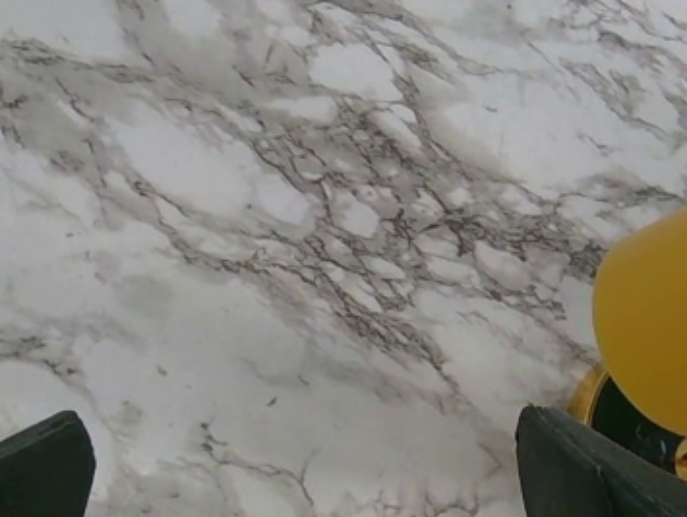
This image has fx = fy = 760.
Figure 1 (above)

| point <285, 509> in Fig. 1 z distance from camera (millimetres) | 349 |
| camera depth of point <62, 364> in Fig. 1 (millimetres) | 343 |
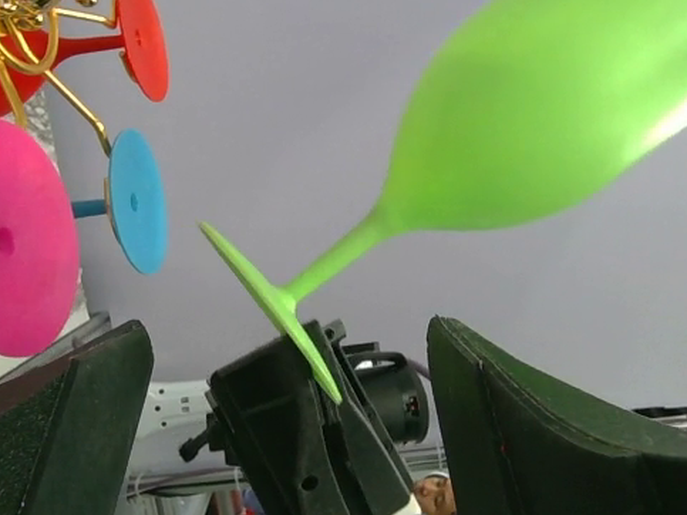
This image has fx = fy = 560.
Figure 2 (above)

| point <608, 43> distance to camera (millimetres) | 172 |
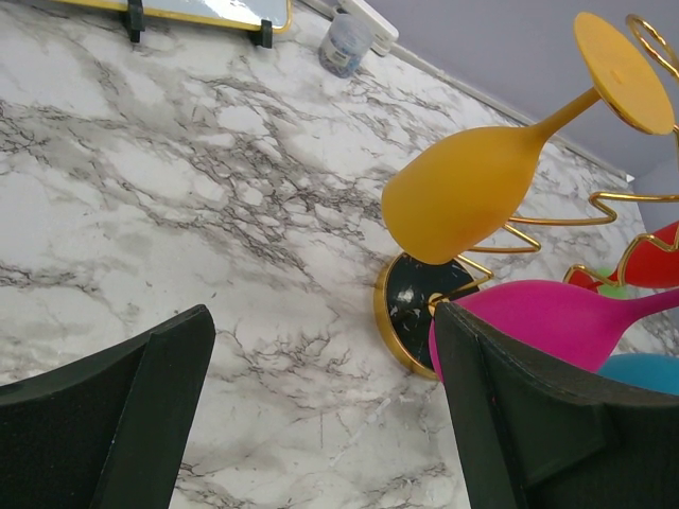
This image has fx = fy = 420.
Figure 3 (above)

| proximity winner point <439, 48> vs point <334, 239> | point <334, 239> |
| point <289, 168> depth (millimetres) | 473 |
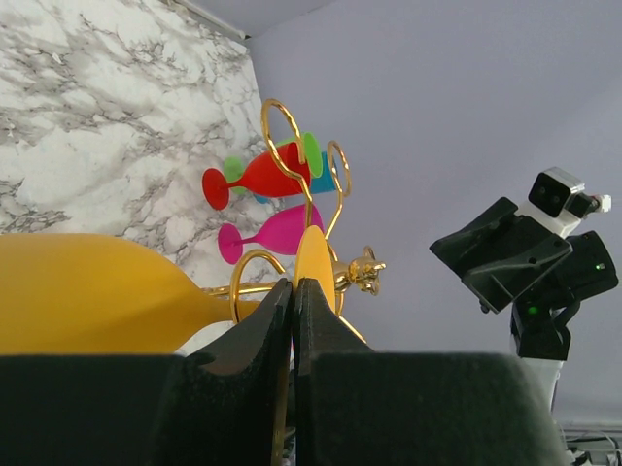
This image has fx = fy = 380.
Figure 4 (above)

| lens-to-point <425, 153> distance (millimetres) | 833 |
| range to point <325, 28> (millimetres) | 857 |
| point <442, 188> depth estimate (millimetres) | 834 |
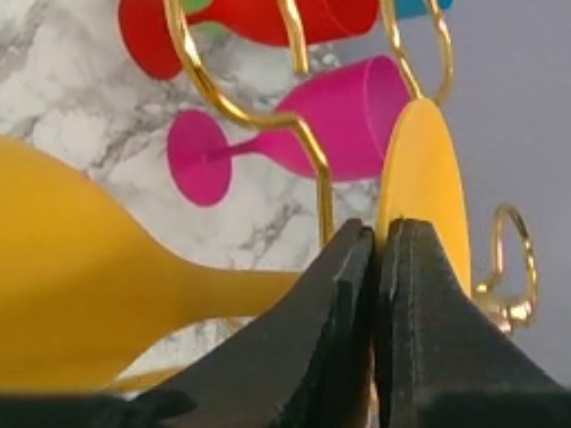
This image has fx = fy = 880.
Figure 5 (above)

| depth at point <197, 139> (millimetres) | 674 |
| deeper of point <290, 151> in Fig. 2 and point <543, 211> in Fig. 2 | point <290, 151> in Fig. 2 |
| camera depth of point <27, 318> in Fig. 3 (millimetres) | 304 |
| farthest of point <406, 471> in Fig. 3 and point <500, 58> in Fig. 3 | point <500, 58> in Fig. 3 |
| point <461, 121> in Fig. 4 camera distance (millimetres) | 794 |
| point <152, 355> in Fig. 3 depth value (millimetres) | 99 |
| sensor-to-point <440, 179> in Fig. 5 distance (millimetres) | 189 |
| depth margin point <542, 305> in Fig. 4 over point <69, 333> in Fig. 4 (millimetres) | 322 |
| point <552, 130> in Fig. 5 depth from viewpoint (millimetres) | 849 |
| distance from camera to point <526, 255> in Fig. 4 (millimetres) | 377 |
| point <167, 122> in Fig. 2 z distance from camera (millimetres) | 832 |
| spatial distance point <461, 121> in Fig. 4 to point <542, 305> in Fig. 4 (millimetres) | 464 |
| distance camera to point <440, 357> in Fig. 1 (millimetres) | 409 |
